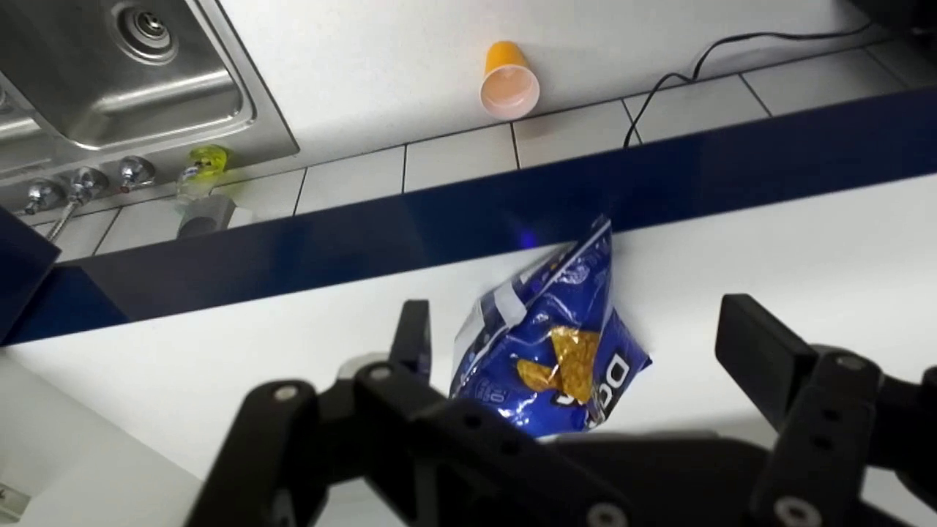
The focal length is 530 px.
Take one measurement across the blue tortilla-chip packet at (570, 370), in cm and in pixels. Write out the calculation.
Real size ≈ 9.8 cm
Opposite edges: (510, 278), (603, 420)
Size in the image = √((603 − 510)² + (420 − 278)²) = 170 px
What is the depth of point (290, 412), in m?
0.100
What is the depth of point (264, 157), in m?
1.024
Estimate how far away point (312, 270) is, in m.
0.324
